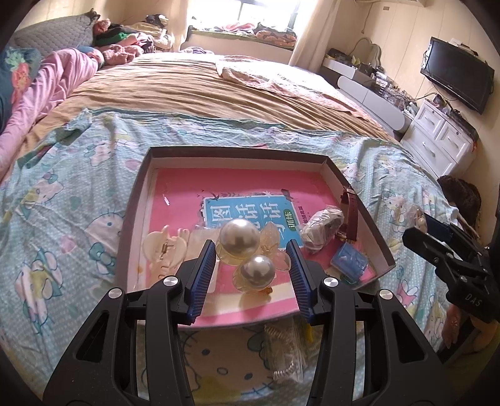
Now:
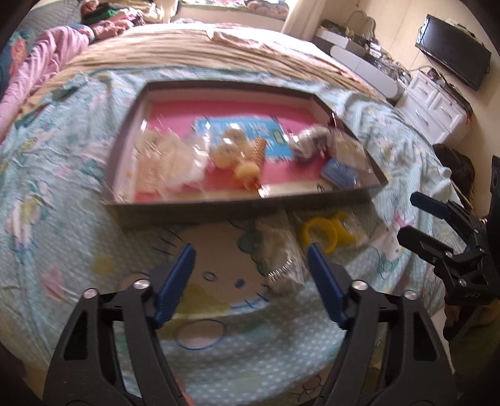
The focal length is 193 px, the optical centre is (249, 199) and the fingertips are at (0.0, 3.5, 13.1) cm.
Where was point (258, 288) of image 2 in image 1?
[264, 379]
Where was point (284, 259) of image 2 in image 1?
[287, 362]
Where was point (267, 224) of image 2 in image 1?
[274, 329]
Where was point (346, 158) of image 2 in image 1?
[356, 243]
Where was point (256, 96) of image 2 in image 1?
[266, 162]
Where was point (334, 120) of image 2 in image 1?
[348, 197]
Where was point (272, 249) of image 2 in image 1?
[278, 352]
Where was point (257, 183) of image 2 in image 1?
[267, 286]
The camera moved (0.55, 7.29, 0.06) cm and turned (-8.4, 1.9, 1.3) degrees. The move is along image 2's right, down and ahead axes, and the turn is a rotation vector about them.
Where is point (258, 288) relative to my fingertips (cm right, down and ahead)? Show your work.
In image 1: (264, 379)
Lens distortion: too large to triangulate
Estimated depth ≈ 13.6 cm
Right of the camera ≈ 0.6 cm
Down from the camera ≈ 6.8 cm
Offset = (right, down, depth) - fingertips = (0.6, 6.8, 13.6) - (0.0, 3.5, 13.1) = (0.6, 3.3, 0.5) cm
Would the fingertips close on that exact spot? no
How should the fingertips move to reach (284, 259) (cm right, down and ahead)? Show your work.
In image 1: (287, 362)
Lens distortion: too large to triangulate
Estimated depth ≈ 13.4 cm
Right of the camera ≈ 2.5 cm
Down from the camera ≈ 4.4 cm
Offset = (right, down, depth) - fingertips = (2.5, 4.4, 13.4) - (0.0, 3.5, 13.1) = (2.5, 0.9, 0.3) cm
Would the fingertips close on that exact spot? maybe
